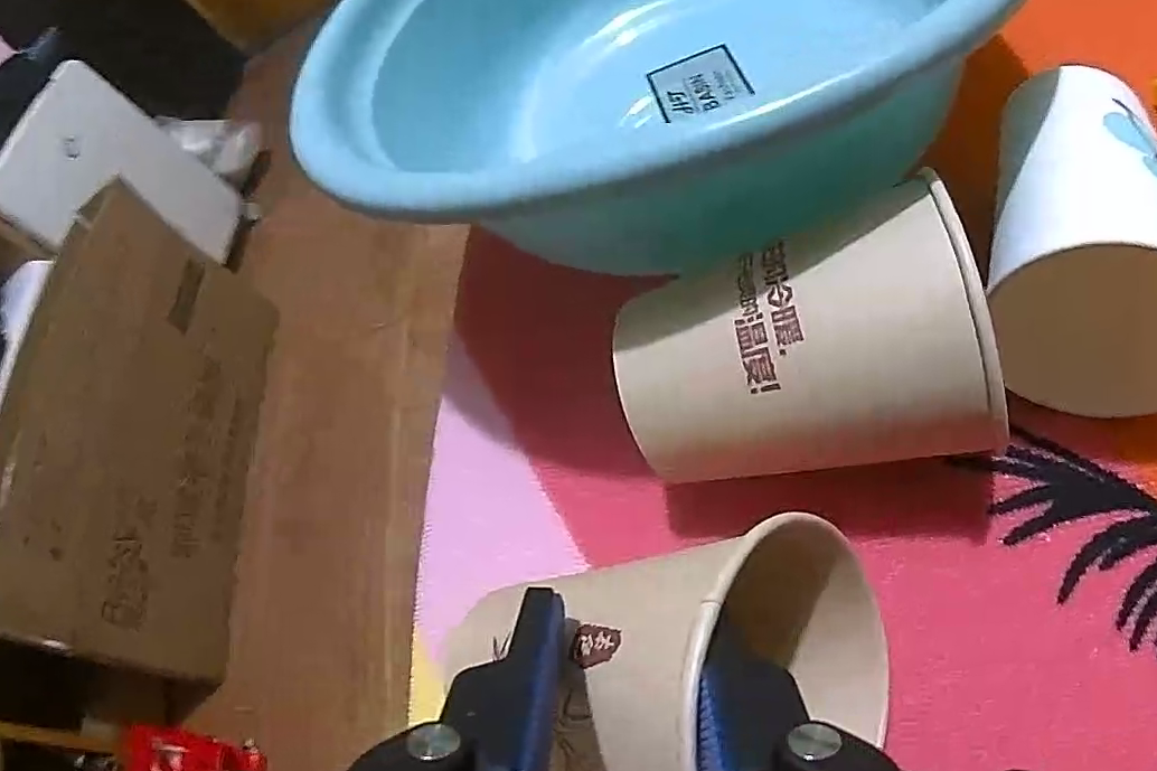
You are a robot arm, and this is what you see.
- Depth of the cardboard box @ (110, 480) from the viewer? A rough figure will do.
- Roughly 0.86 metres.
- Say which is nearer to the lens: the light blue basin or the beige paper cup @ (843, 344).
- That would be the beige paper cup.
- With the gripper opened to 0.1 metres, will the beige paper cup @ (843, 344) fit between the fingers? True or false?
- True.
